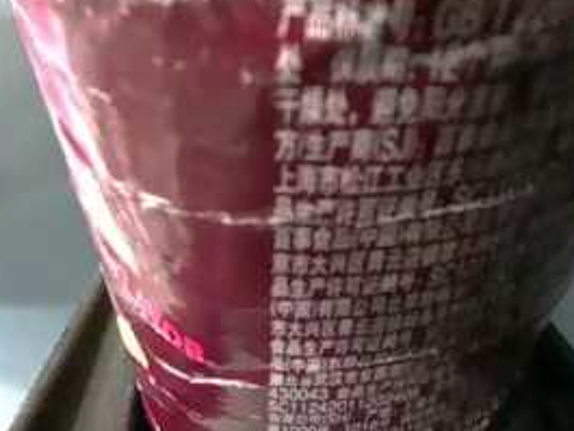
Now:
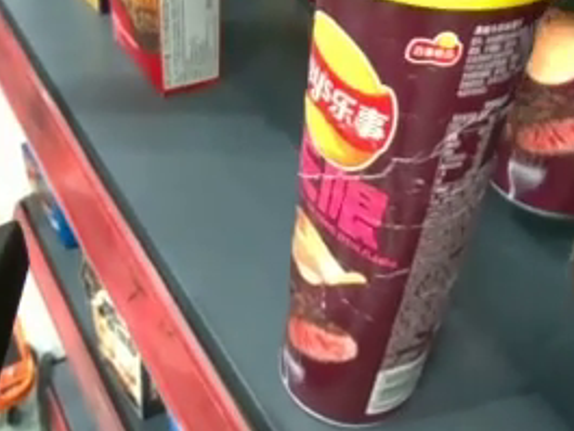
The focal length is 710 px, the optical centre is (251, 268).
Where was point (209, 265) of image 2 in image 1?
[27, 342]
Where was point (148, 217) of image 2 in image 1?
out of view
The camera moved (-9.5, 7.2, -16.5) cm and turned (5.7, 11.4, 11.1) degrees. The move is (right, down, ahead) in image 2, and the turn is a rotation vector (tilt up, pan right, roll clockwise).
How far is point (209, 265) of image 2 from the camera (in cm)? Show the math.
Same point in image 1: (27, 342)
Lens distortion: small
Corrected for the turn = (27, 342) rotated by (-5.7, -11.4, -11.1) degrees = (-118, 485)
Shift in x = -118 - 209 = -327 px
Pixels from centre = -118 - 251 = -369 px
Depth = (focal length * move right - pixels from centre * move ahead) / shift = (710 * (-9.5) - (-369) * (-16.5)) / (-327) = (-6745 - 6088.5) / (-327) = -12833.5 / (-327) = 39.2 cm
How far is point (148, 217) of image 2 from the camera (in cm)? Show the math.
Same point in image 1: out of view, so can't triangulate
Depth by eye: about 41.9 cm
